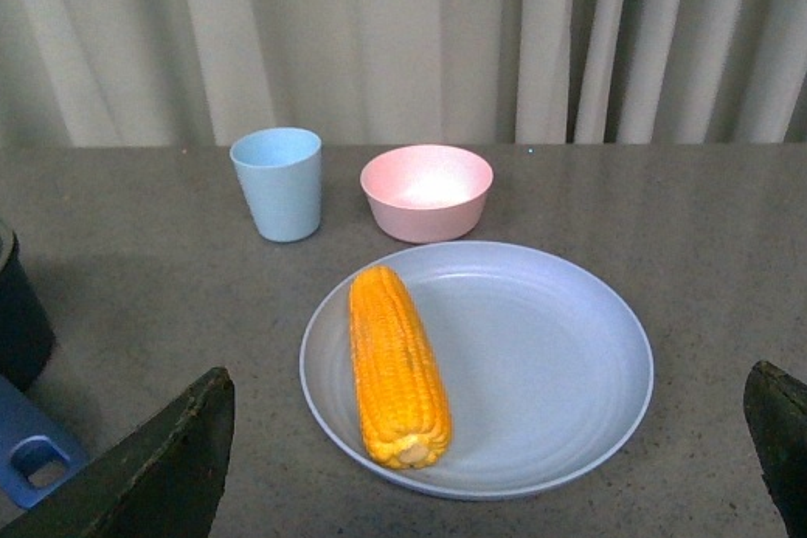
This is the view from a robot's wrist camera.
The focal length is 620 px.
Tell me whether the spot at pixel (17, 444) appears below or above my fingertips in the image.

The spot at pixel (17, 444) appears below the fingertips in the image.

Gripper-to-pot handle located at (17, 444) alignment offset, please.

7.3 in to the left and 5.3 in down to line up with the pot handle located at (17, 444).

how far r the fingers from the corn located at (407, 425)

Estimated at 9.5 in.

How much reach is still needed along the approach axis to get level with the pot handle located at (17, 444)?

4.2 in in the pointing direction.

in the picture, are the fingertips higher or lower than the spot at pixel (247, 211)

In the picture, the fingertips appear lower than the spot at pixel (247, 211).

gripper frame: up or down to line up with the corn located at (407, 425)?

For pointing at the corn located at (407, 425), the required vertical shift in gripper coordinates is down.

